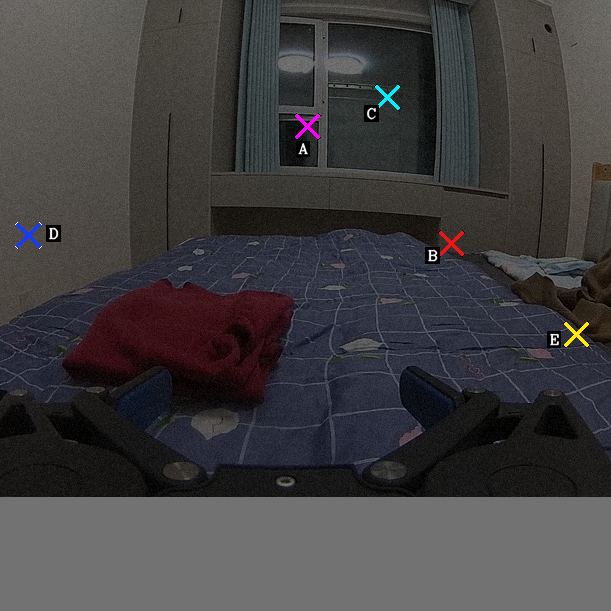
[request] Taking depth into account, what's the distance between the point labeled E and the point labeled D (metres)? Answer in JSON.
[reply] {"value_m": 1.78}
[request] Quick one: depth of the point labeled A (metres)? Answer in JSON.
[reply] {"value_m": 2.62}
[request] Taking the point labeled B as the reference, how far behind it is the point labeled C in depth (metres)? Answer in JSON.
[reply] {"value_m": 0.62}
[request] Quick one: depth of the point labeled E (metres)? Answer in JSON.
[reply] {"value_m": 0.43}
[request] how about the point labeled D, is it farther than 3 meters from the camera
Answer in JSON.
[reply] {"value": false}
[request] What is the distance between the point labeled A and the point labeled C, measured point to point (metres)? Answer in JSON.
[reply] {"value_m": 0.72}
